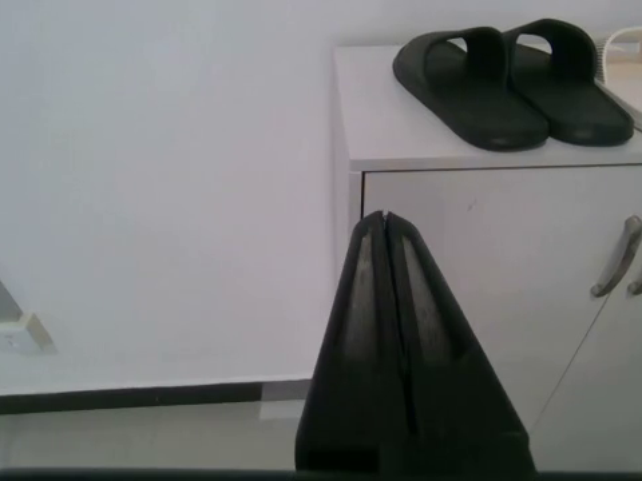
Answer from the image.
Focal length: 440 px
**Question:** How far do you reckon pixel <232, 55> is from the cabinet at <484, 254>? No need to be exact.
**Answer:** 29 cm

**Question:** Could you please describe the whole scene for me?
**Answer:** A dark gripper points forward from the bottom of the view, in front of a white wall and a white cabinet with curved metal handles. A pair of dark slide sandals rests on top of the cabinet, with part of a lighter item beside them at the right edge. A dark baseboard runs along the wall above a light grey floor.

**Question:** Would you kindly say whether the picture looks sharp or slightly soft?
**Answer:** Slightly soft and grainy

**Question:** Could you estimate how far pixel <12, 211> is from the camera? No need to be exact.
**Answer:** 50 cm

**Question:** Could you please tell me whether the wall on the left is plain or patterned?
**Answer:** Plain, with no pattern

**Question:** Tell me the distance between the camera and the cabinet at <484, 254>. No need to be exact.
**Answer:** 27 cm

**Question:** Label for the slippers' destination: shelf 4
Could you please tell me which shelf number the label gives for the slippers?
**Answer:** Shelf 4

